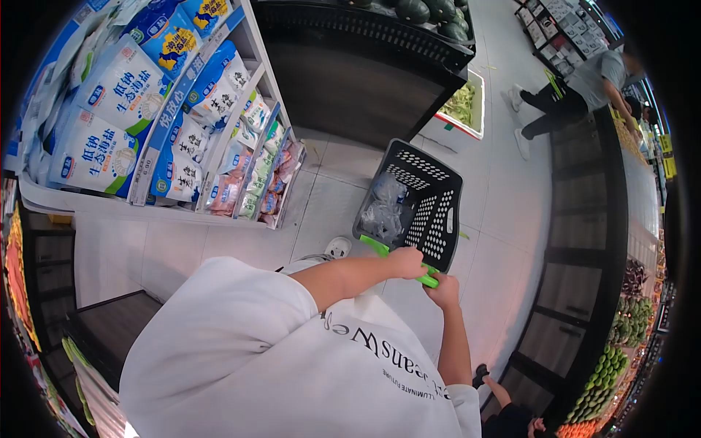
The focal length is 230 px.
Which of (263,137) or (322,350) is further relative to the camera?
(263,137)

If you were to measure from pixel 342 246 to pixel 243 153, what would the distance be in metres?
0.77

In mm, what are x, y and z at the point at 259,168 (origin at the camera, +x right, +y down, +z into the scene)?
(-350, -273, 918)

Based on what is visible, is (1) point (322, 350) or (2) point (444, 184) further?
(2) point (444, 184)

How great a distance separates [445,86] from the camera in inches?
23.82

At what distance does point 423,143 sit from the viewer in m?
1.36

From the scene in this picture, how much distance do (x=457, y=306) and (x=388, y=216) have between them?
603 millimetres

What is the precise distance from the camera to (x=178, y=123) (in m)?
0.36

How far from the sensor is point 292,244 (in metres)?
1.33

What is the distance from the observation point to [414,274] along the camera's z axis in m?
0.48

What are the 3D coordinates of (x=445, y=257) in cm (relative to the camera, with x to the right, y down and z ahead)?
(40.8, 10.0, 79.3)

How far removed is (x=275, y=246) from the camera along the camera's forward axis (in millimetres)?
1306

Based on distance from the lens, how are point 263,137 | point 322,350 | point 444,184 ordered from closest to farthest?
point 322,350
point 263,137
point 444,184

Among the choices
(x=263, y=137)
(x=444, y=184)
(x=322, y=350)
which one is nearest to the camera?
(x=322, y=350)

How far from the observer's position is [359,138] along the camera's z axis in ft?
4.59

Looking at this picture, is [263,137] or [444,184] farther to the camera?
[444,184]

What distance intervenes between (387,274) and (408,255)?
0.324 ft

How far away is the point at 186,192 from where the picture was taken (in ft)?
1.42

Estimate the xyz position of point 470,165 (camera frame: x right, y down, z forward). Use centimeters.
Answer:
(96.5, -48.5, 139.9)

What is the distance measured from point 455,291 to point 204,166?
728mm

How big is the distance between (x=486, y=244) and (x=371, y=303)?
1.47 m

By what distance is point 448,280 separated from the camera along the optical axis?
1.635 feet

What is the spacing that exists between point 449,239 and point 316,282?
72.5 centimetres
